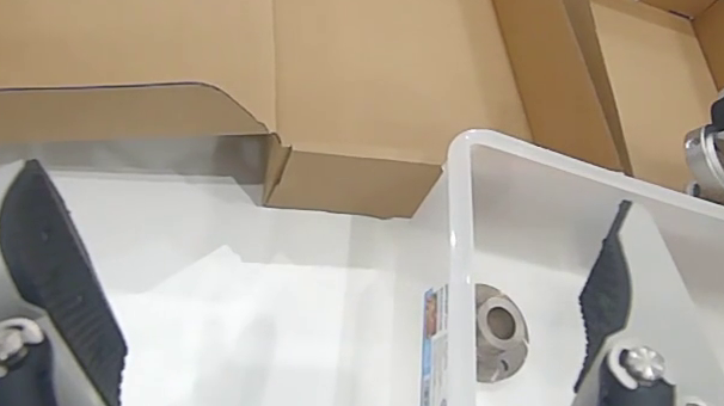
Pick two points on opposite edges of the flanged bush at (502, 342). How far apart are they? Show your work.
Actual span: about 5.0 cm
Edge pixels: (501, 291), (503, 379)
Span in the image = sqrt((503 - 501)^2 + (379 - 291)^2) = 88 px
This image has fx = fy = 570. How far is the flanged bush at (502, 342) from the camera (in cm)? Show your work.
Depth = focal length * actual span / span in the image = 570 * 5.0 / 88 = 32.4 cm
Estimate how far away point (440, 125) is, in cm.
40.4
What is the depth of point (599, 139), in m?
0.354
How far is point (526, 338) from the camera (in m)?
0.336
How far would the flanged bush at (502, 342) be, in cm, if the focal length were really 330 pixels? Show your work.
Depth = focal length * actual span / span in the image = 330 * 5.0 / 88 = 18.8 cm
